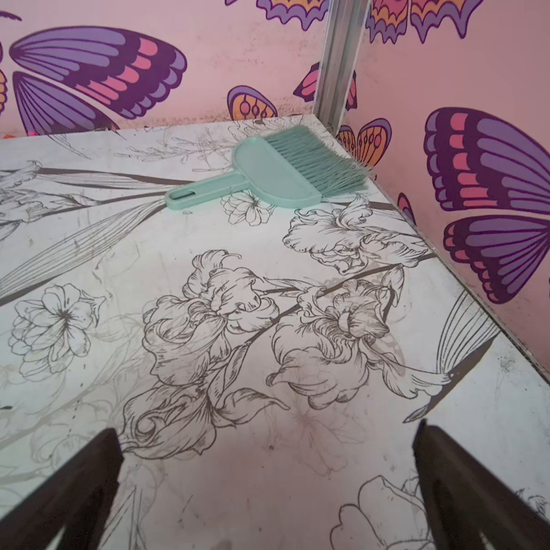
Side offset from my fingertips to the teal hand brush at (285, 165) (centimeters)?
Right 1.3 centimeters
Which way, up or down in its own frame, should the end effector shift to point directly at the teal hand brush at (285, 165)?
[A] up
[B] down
[A] up
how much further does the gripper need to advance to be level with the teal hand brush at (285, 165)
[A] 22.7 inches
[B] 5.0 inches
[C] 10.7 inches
[C] 10.7 inches
